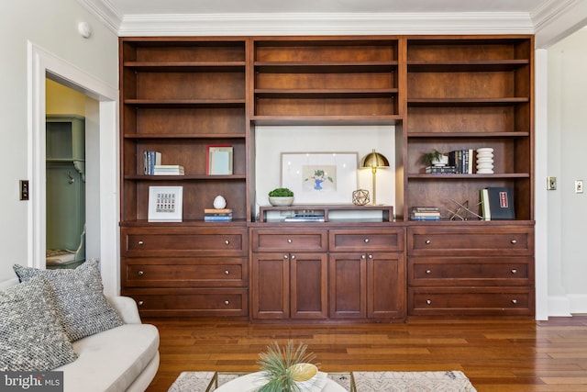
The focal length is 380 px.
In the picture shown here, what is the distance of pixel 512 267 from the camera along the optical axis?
3463 mm

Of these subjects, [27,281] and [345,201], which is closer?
[27,281]

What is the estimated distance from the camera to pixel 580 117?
376cm

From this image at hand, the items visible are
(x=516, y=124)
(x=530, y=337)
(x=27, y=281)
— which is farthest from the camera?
(x=516, y=124)

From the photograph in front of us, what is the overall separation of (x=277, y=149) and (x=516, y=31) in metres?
2.48

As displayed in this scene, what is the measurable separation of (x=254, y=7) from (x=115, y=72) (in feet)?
4.57

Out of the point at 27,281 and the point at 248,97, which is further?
the point at 248,97

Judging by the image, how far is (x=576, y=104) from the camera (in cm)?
376

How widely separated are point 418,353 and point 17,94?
10.3 ft

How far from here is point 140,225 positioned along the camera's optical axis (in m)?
3.48

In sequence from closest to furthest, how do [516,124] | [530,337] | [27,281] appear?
[27,281], [530,337], [516,124]

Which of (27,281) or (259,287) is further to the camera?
(259,287)

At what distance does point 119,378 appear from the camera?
1656mm

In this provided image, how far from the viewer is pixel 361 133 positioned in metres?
3.87

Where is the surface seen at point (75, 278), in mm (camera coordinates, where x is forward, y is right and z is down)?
(2084, -1187, 450)

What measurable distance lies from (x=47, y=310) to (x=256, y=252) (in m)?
1.85

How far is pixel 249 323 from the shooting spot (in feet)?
11.3

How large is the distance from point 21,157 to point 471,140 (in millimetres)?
3775

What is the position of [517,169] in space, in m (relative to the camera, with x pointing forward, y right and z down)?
(3.74, 2.19, -0.26)

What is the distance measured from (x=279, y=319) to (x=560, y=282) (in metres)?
2.74

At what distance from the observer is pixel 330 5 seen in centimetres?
330

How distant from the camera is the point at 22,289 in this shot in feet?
5.79

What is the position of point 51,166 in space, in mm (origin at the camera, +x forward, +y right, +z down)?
(4000, -2529, -307)
